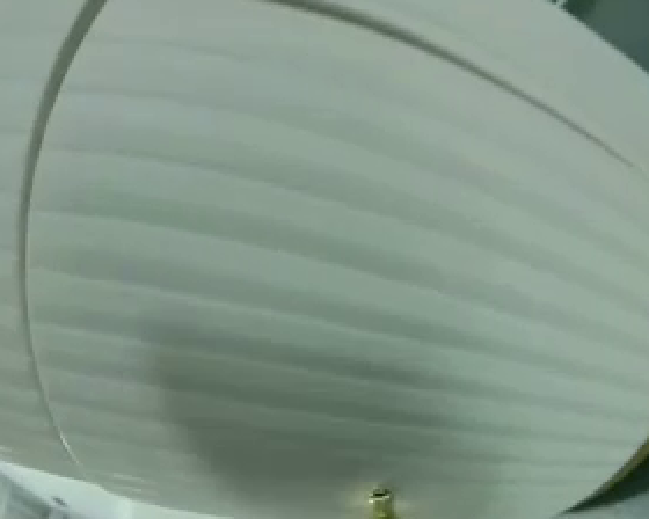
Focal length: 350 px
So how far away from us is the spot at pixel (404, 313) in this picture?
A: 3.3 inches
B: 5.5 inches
A
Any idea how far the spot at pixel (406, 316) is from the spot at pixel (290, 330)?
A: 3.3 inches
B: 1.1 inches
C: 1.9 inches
B
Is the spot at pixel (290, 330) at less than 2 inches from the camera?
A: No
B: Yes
A
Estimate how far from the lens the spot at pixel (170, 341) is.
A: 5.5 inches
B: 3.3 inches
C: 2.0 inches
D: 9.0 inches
B
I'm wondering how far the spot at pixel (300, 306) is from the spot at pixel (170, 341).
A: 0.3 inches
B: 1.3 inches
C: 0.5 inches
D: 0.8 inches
B
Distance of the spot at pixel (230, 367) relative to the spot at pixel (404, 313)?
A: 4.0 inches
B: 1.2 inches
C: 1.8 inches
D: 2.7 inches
C
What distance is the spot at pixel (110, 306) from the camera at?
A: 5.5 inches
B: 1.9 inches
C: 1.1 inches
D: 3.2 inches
D
